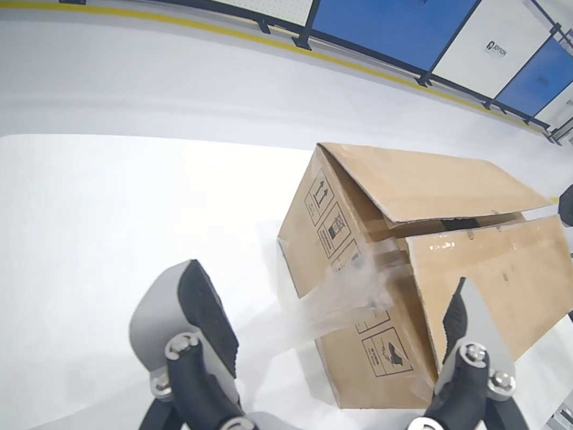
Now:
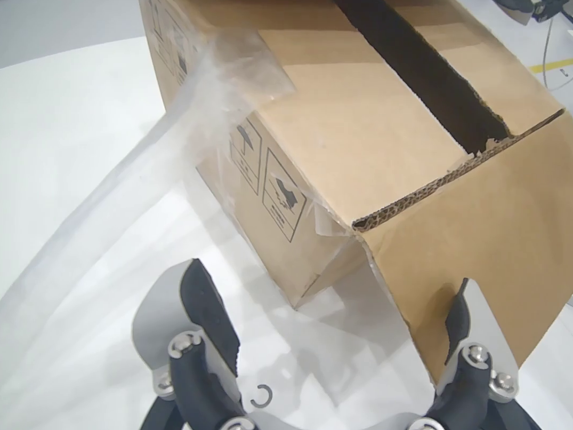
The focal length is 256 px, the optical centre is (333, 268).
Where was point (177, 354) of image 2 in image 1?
on the gripper
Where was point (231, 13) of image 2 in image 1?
[380, 223]
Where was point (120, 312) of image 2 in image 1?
hidden
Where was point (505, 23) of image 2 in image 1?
[529, 156]
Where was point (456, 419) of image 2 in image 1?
on the gripper
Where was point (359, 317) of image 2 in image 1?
hidden
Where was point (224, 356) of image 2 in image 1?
on the gripper
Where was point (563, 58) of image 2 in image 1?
out of view
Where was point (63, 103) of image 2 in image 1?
[201, 191]
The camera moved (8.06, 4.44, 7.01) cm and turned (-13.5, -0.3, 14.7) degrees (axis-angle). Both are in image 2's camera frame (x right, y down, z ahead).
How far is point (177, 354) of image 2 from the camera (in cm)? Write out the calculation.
Match in image 1: it moves with the camera, so can't triangulate
Depth ≈ 7.5 cm
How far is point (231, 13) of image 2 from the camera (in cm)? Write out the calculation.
Match in image 1: (380, 223)
Lens distortion: too large to triangulate
Depth ≈ 13.1 cm
